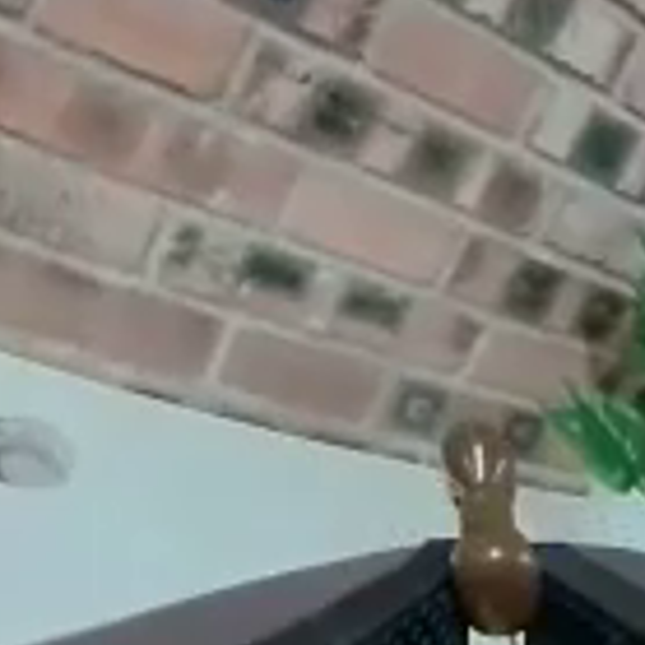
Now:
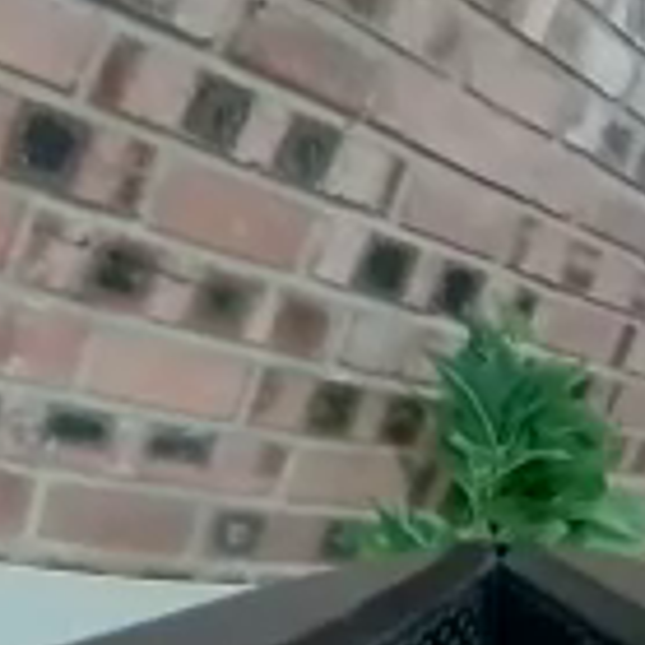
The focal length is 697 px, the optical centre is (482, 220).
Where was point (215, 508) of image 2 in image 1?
[401, 378]
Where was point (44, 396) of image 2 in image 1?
[245, 236]
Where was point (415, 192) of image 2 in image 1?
[641, 71]
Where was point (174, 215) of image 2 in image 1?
[398, 61]
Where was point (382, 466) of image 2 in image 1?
[573, 359]
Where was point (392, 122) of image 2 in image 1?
out of view
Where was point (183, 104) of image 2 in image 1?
out of view
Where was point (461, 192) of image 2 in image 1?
out of view
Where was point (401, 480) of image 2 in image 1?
[588, 377]
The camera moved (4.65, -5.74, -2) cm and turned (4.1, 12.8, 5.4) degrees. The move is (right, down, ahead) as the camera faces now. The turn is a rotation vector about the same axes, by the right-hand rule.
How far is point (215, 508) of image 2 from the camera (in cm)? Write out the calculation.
In image 1: (401, 378)
Lens distortion: too large to triangulate
Estimated depth ≈ 49.8 cm
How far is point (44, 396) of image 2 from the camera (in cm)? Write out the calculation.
In image 1: (245, 236)
Lens distortion: too large to triangulate
Estimated depth ≈ 40.8 cm
